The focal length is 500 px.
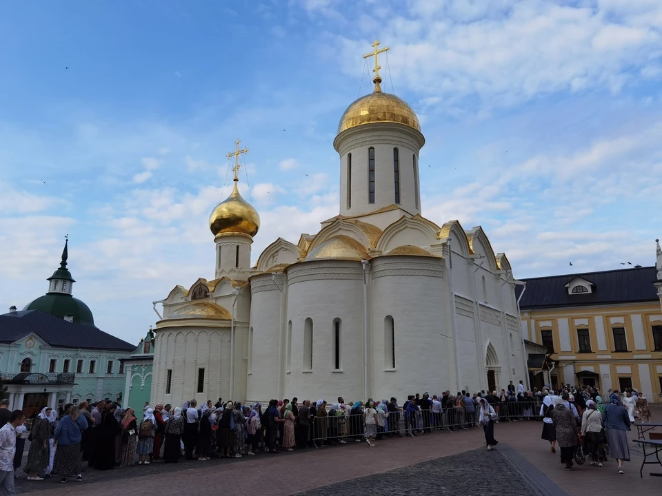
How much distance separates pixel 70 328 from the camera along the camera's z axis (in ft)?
142

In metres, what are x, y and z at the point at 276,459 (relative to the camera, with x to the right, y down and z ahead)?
(-1.16, 4.54, 10.70)

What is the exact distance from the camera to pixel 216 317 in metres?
22.7

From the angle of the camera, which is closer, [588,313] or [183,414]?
[183,414]

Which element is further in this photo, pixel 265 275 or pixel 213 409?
pixel 265 275

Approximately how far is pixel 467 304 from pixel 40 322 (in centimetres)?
3702

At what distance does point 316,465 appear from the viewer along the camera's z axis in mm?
9867

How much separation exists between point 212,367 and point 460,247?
11914 mm

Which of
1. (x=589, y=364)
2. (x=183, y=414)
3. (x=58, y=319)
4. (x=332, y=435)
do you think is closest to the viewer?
(x=183, y=414)

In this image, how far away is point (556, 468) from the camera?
8.95m

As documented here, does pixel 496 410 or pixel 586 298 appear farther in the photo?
pixel 586 298

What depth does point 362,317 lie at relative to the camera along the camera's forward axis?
18062mm

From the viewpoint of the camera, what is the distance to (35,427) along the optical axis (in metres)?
9.03

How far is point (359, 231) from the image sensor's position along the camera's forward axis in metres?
20.8

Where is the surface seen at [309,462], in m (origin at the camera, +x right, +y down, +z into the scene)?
(-0.43, 4.38, 10.20)

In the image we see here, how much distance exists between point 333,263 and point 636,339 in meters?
22.4

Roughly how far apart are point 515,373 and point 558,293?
13099 millimetres

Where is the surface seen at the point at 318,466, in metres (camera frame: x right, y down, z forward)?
(-0.25, 4.25, 9.71)

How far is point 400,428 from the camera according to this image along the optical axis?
47.3ft

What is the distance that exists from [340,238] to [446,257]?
4.13 metres

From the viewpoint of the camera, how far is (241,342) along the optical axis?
2283 centimetres

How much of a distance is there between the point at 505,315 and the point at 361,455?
1469cm

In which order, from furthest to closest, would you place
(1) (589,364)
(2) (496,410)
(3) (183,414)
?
(1) (589,364) → (2) (496,410) → (3) (183,414)
